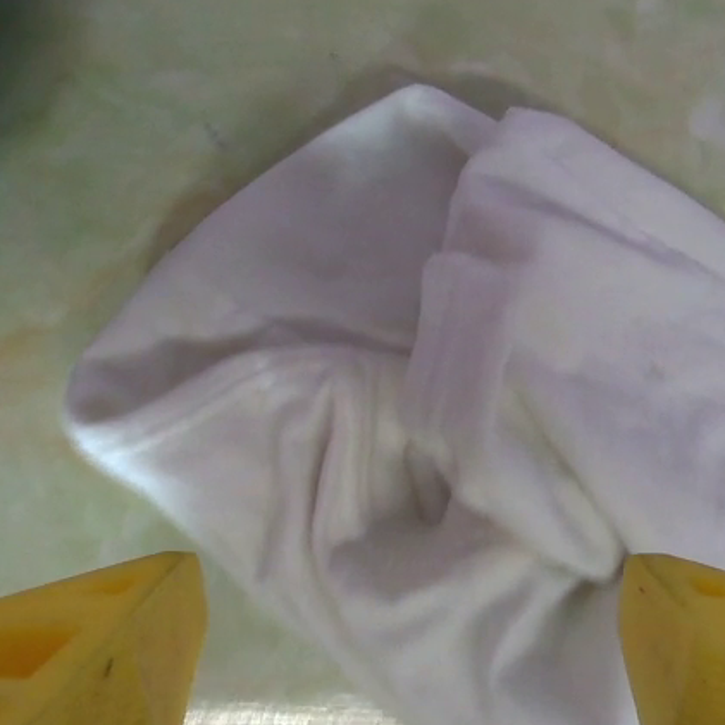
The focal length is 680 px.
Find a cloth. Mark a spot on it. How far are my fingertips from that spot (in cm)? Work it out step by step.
Where the fingertips would meet: pixel (410, 545), depth ≈ 9.5 cm
Cloth: pixel (458, 364), depth ≈ 18.1 cm
Ahead = object depth - fingertip depth = 18.1 - 9.5 = 8.6 cm
Right of the fingertips ≈ 1.4 cm
Down from the fingertips ≈ -2.2 cm
Straight-line distance = sqrt(ahead^2 + right^2 + down^2) = sqrt(8.6^2 + 1.4^2 + (-2.2)^2) = 9.0 cm
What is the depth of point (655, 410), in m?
0.198
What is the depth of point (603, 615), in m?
0.189
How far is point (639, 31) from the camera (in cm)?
23.6
